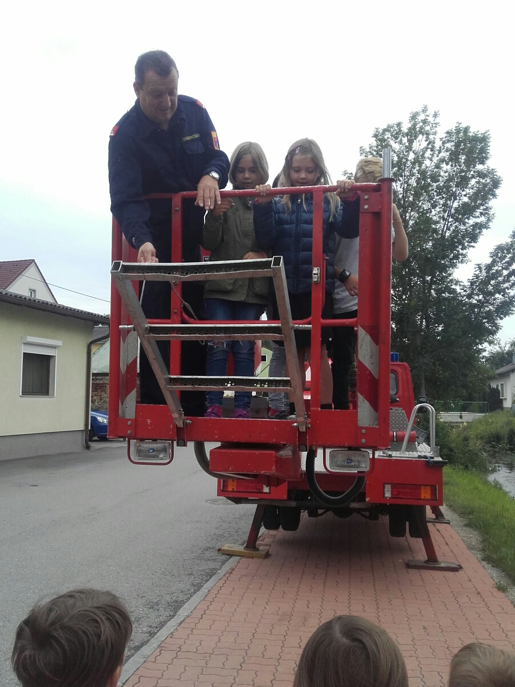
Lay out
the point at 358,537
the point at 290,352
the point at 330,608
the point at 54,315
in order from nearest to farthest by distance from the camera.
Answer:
the point at 290,352 → the point at 330,608 → the point at 358,537 → the point at 54,315

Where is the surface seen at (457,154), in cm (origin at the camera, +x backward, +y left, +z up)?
(-2178, -635, 601)

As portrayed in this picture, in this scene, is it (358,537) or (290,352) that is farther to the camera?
(358,537)

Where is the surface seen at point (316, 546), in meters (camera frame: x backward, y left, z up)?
(-7.73, -0.67, -2.29)

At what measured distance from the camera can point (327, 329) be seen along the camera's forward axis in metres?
4.15

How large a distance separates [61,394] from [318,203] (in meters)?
16.3

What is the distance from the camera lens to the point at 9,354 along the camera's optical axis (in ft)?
54.3

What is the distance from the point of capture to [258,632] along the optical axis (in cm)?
459

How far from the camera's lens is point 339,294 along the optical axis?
4288 millimetres

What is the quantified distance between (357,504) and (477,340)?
52.4ft

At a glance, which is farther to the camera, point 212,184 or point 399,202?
point 399,202

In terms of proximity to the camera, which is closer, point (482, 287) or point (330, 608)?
point (330, 608)

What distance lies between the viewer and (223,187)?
4.03 m

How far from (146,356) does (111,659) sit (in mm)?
2412

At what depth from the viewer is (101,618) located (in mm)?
1735

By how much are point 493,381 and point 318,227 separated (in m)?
81.0

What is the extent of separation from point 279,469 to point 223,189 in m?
1.68

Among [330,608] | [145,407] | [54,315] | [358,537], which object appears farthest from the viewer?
[54,315]

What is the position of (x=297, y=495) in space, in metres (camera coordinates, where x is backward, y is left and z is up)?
(-6.58, -0.39, -1.47)

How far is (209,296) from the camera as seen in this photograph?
399cm

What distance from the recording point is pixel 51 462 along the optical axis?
1629 centimetres

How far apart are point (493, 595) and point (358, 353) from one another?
122 inches

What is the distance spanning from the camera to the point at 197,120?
13.4ft
